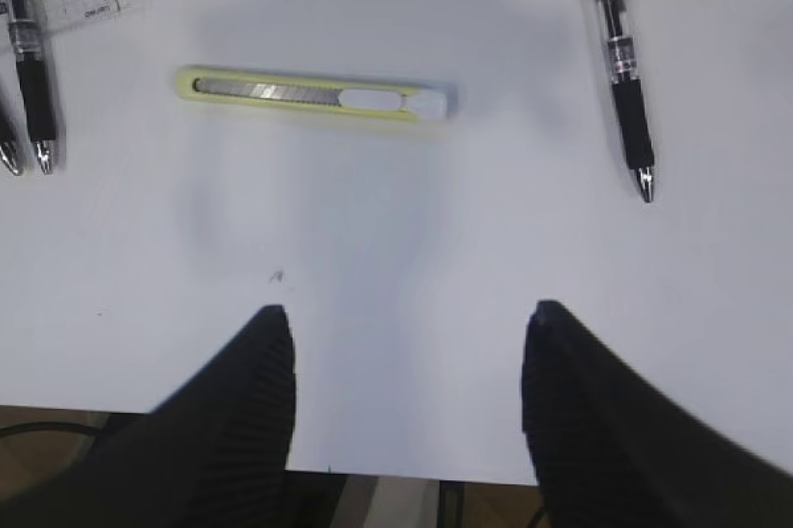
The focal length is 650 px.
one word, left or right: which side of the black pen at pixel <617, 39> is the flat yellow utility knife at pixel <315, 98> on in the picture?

left

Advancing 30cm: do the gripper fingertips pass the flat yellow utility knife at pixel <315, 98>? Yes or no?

Yes

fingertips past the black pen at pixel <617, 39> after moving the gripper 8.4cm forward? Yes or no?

No

